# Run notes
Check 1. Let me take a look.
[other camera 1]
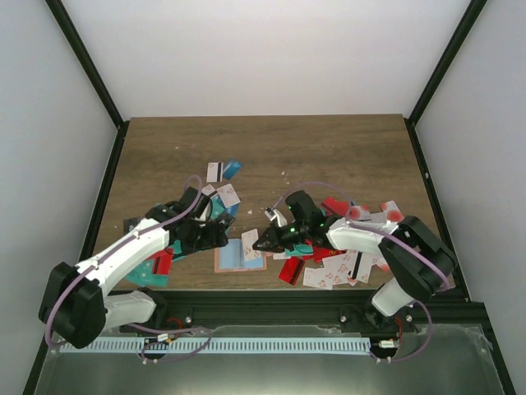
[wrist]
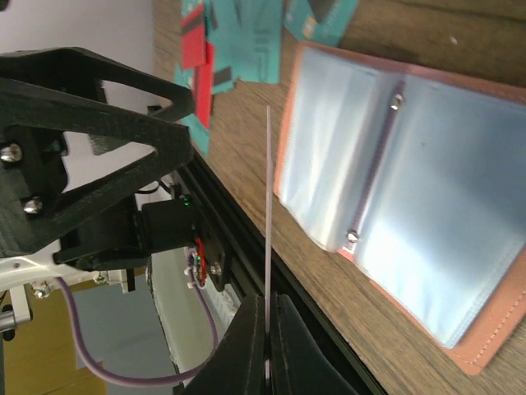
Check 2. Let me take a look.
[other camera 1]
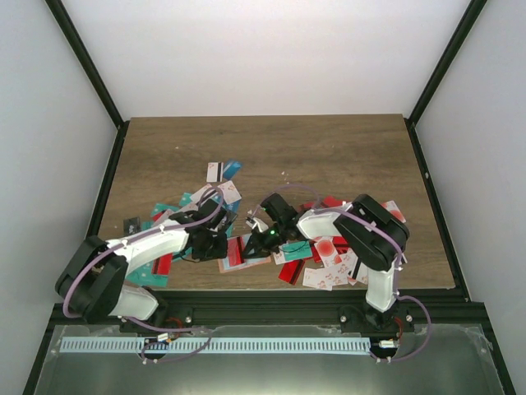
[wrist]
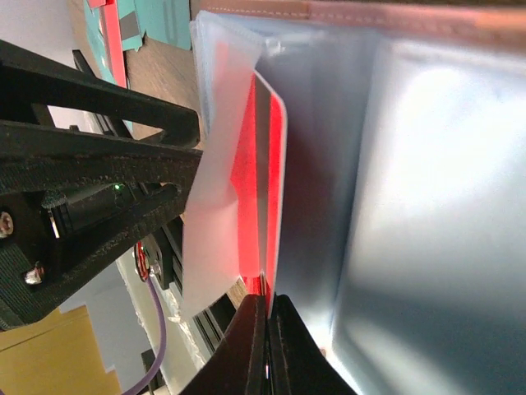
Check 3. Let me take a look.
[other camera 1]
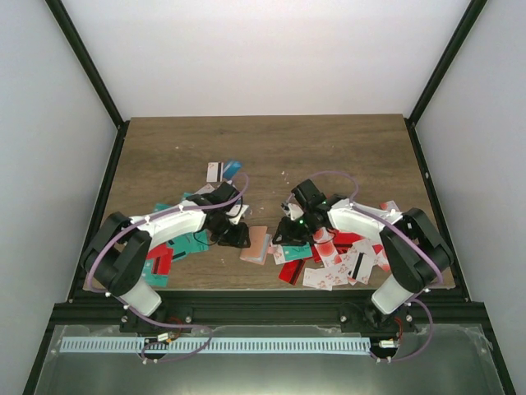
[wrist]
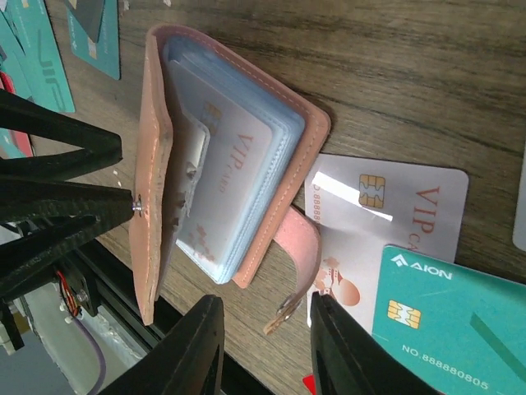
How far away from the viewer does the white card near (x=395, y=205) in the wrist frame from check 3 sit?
It's roughly 4 inches from the lens.

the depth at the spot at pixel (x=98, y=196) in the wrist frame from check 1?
Looks like 5 inches.

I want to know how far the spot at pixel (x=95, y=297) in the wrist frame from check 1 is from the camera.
Roughly 143 inches from the viewpoint.

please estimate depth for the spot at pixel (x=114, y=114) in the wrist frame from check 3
Its depth is about 8 inches.

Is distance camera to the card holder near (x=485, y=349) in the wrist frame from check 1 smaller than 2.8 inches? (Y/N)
N

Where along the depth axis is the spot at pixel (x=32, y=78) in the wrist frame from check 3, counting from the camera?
I'd say 10 inches.

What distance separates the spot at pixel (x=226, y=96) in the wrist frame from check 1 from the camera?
12 inches.

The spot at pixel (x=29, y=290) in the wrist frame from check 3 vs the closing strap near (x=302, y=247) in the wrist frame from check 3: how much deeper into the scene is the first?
My estimate is 9 inches.

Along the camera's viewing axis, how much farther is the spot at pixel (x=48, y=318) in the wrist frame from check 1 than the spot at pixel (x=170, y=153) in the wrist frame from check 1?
Around 127 inches deeper.

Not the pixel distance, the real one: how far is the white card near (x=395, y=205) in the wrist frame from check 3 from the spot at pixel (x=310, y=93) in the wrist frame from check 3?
Around 2 inches, point to point.

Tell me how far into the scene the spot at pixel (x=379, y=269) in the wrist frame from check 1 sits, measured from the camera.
About 6 inches from the camera.

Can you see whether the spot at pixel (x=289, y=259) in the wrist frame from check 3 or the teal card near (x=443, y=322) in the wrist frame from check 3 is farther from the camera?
Probably the spot at pixel (x=289, y=259) in the wrist frame from check 3.

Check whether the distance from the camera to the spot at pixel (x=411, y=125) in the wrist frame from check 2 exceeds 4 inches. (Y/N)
N

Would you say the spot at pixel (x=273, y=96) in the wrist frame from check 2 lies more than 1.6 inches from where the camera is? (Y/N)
Y

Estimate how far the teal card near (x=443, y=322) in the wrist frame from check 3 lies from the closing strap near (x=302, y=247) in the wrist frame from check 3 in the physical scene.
My estimate is 2 inches.

